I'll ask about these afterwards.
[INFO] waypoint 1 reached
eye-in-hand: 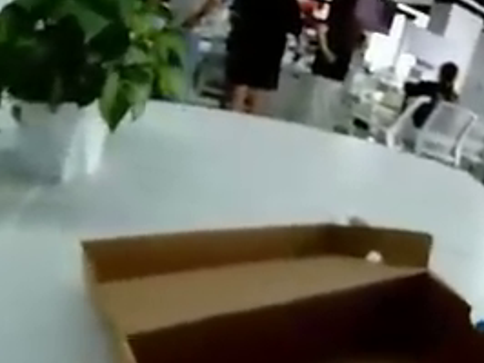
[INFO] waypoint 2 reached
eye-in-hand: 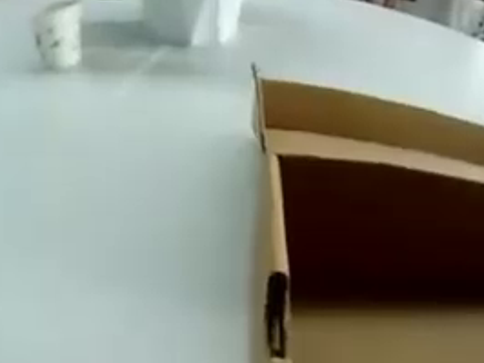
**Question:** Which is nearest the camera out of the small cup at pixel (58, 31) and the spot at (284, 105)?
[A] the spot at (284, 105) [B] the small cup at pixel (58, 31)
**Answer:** [A] the spot at (284, 105)

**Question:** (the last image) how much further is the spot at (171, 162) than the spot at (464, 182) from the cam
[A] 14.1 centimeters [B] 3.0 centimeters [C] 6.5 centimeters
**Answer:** [A] 14.1 centimeters

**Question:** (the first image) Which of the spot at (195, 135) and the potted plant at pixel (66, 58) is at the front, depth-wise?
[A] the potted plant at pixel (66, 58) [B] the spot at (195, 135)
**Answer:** [A] the potted plant at pixel (66, 58)

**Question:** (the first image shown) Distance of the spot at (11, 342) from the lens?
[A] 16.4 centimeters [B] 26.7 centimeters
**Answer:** [B] 26.7 centimeters

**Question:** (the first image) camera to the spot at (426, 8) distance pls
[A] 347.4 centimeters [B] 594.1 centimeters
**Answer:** [B] 594.1 centimeters

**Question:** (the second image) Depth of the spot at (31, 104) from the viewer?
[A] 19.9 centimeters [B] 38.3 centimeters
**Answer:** [B] 38.3 centimeters

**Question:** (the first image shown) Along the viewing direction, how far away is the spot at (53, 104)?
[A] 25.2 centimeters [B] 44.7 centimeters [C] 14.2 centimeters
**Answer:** [B] 44.7 centimeters

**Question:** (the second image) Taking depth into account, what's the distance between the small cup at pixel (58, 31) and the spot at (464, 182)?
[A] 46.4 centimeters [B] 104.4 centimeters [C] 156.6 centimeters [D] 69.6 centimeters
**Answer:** [A] 46.4 centimeters

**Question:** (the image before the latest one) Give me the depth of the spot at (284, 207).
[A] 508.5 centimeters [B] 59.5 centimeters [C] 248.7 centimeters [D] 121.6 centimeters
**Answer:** [B] 59.5 centimeters

